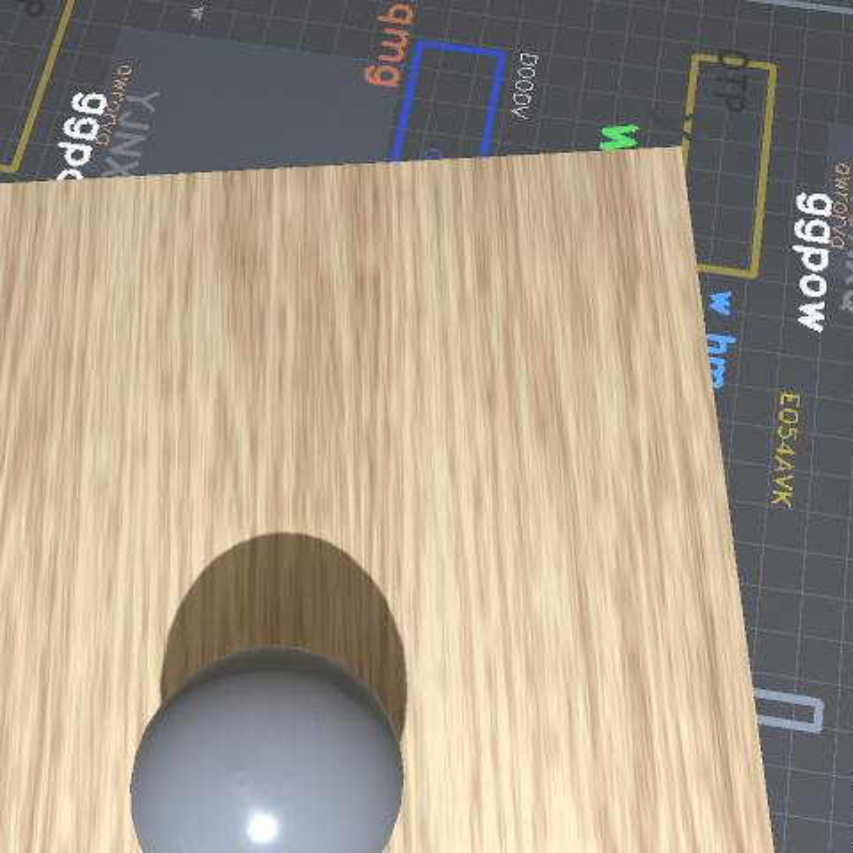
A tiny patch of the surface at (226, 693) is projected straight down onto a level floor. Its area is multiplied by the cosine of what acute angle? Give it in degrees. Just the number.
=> 37
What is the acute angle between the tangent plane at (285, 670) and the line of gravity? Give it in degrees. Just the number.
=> 39
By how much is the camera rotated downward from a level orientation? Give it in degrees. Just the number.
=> 71
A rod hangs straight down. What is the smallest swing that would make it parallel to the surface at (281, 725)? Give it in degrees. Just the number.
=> 67
